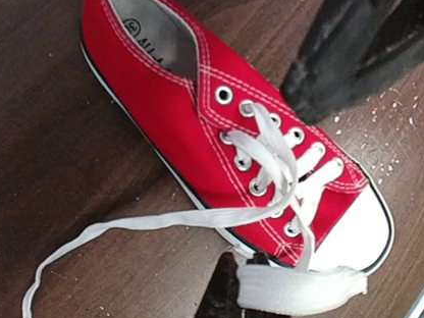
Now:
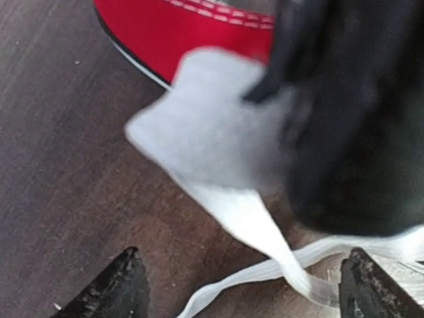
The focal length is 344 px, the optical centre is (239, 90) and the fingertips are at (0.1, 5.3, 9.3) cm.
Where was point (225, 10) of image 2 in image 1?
[151, 62]
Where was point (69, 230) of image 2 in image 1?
[14, 166]
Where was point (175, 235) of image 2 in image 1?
[86, 184]
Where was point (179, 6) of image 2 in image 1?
[131, 53]
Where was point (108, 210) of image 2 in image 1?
[46, 158]
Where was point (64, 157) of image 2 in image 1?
[24, 115]
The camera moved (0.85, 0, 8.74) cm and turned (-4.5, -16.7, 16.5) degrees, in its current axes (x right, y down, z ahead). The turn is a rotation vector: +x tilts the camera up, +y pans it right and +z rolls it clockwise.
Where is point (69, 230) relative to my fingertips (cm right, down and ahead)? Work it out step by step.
Same point in image 1: (14, 166)
Lens distortion: too large to triangulate
Estimated depth ≈ 13.5 cm
Right of the camera ≈ -7.7 cm
Down from the camera ≈ 6.4 cm
Offset = (right, down, depth) − fingertips = (-7.7, 6.4, 13.5) − (0.1, 5.3, 9.3) = (-7.8, 1.1, 4.2) cm
Between the fingers? no
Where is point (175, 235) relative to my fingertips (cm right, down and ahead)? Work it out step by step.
Same point in image 1: (86, 184)
Lens distortion: too large to triangulate
Estimated depth ≈ 13.0 cm
Right of the camera ≈ -2.6 cm
Down from the camera ≈ 5.9 cm
Offset = (right, down, depth) − fingertips = (-2.6, 5.9, 13.0) − (0.1, 5.3, 9.3) = (-2.7, 0.6, 3.7) cm
Between the fingers? no
